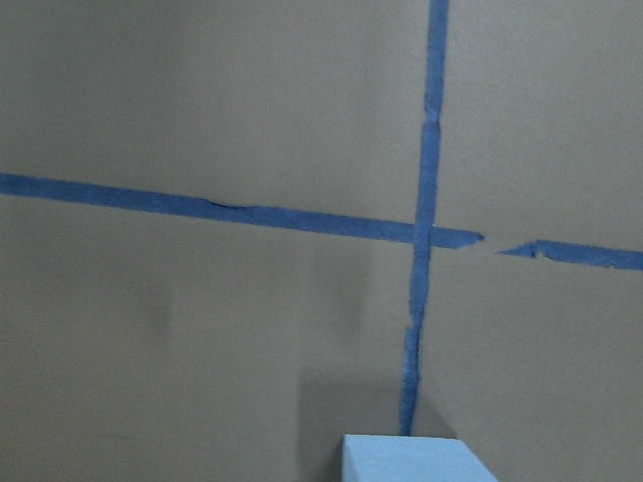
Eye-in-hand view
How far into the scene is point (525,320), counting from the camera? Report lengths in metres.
0.242 metres
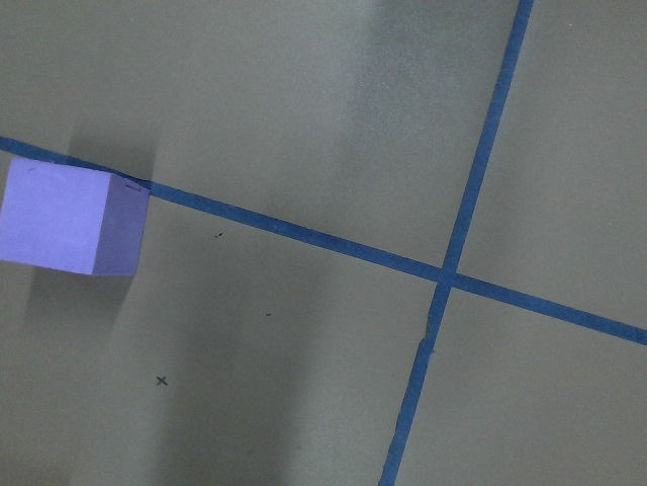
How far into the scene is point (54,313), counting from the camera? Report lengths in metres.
0.324 metres
